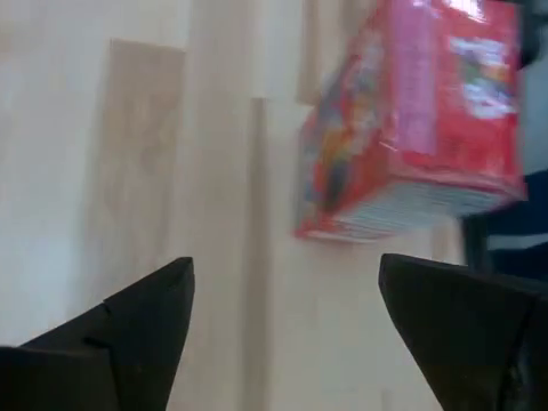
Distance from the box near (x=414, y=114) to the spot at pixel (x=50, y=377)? About 116 millimeters.
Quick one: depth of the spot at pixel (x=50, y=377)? About 44 millimeters.
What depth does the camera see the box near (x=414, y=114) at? About 119 millimeters.
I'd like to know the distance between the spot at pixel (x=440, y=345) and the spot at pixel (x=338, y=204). About 89 millimeters.
